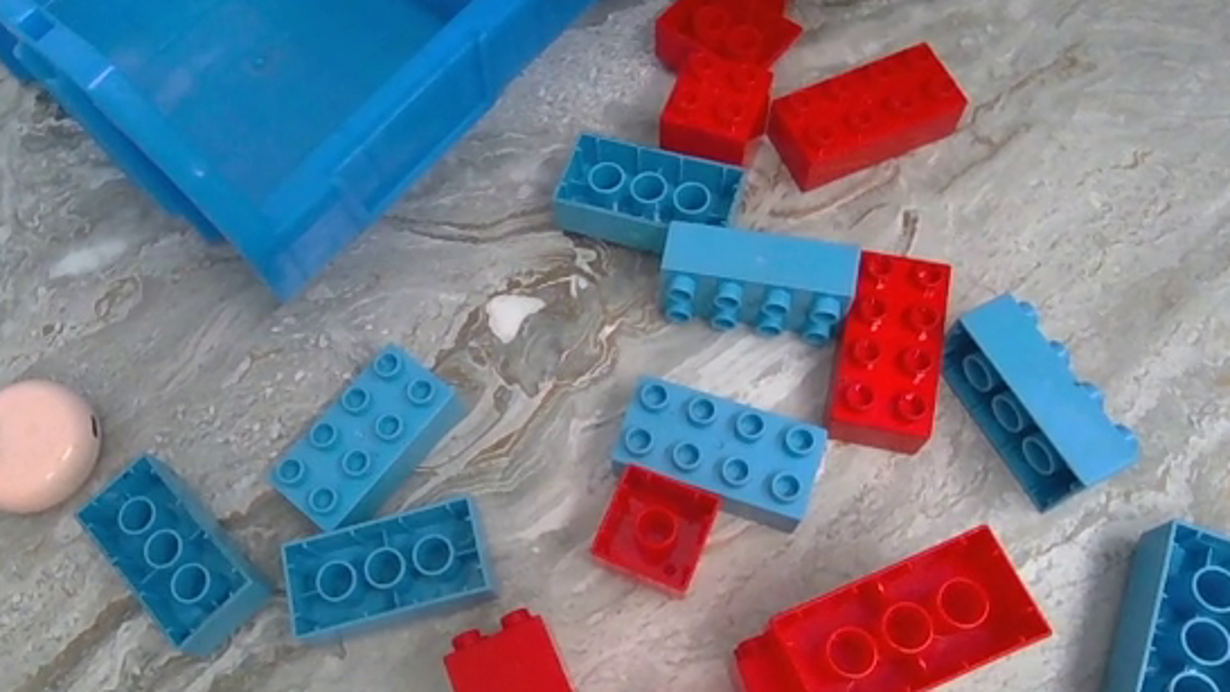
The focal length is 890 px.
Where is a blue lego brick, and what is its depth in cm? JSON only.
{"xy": [1046, 422], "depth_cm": 26.4}
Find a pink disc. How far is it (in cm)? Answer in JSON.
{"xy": [30, 442], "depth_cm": 31.3}
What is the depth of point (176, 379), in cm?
33.7
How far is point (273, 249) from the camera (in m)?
0.293
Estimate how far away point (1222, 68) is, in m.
0.334
